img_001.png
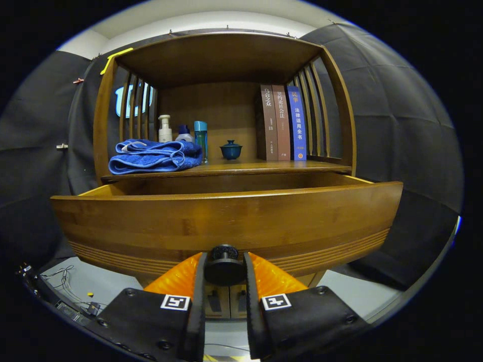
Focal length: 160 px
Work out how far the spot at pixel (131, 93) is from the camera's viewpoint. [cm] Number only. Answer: 35.2
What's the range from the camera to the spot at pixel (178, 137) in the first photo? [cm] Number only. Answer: 47.3
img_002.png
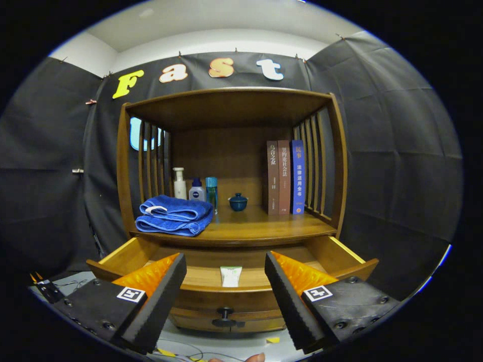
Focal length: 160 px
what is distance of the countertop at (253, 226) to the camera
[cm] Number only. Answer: 41.5
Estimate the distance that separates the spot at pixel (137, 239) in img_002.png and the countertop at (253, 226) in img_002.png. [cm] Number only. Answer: 30.6
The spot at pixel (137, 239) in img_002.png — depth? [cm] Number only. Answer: 32.9
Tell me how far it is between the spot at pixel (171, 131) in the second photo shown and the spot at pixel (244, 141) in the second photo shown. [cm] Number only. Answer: 31.1
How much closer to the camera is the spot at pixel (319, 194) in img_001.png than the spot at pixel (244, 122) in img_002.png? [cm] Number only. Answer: 42.6
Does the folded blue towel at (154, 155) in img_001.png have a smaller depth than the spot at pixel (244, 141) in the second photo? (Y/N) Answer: Y
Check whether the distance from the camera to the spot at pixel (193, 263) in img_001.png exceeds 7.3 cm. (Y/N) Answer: Y
